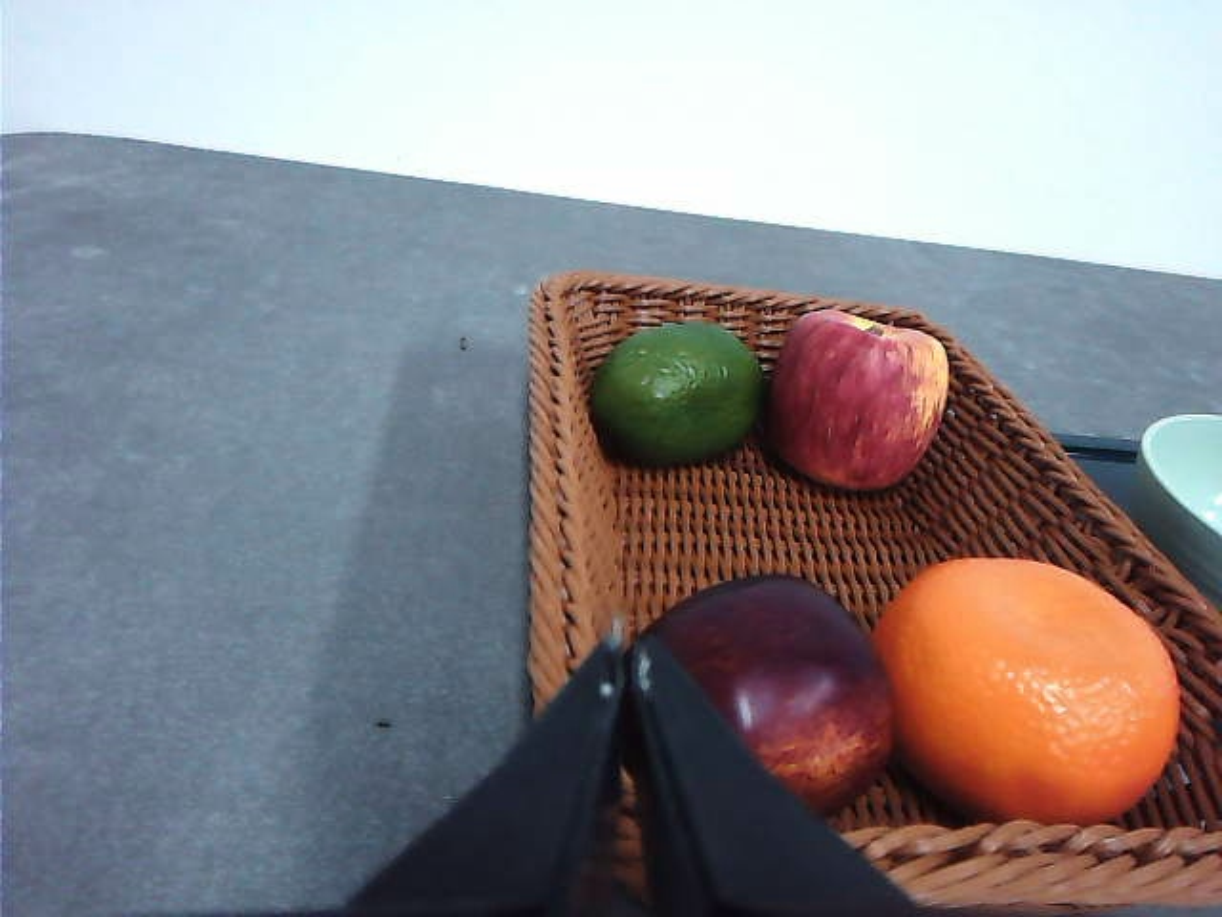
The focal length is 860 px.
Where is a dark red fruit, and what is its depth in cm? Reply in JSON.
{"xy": [785, 684], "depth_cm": 19.6}
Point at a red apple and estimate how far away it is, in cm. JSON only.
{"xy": [860, 398], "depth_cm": 33.6}
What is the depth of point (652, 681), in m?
0.110
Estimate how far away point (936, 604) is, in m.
0.234
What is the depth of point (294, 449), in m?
0.357
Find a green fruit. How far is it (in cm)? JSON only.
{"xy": [676, 394], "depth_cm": 33.7}
